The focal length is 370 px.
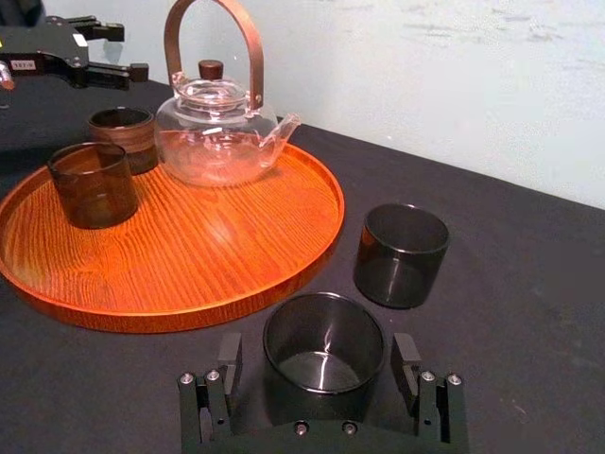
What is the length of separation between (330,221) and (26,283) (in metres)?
0.264

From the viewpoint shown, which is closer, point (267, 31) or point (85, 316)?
point (85, 316)

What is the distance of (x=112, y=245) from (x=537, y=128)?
1.618ft

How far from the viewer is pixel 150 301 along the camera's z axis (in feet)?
0.921

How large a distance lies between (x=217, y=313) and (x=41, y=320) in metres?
0.128

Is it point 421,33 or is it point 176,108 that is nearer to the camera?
point 176,108

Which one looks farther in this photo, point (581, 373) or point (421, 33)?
point (421, 33)

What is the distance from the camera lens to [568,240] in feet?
1.263

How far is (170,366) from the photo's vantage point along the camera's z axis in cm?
24.1

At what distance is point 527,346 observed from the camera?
10.67 inches

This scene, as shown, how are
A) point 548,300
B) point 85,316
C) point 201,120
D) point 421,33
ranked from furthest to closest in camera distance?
point 421,33 → point 201,120 → point 548,300 → point 85,316

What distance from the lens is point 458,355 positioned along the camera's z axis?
262 mm

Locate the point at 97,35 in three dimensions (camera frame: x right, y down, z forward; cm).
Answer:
(-23.7, -22.6, 42.3)

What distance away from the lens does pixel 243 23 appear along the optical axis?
13.69 inches

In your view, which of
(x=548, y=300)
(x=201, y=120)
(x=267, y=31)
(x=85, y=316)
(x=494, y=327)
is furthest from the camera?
(x=267, y=31)

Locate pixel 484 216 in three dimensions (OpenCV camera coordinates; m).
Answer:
(0.201, -0.019, 0.415)

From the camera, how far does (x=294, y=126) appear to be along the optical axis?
15.05 inches

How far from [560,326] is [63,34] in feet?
1.754

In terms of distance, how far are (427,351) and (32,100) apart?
72.5 centimetres

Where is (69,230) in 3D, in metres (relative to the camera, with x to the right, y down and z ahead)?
(-0.218, -0.002, 0.343)

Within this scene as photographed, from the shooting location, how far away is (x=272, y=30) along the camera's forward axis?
0.579 metres

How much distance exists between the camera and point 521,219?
412 mm

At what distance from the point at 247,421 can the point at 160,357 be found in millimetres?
75
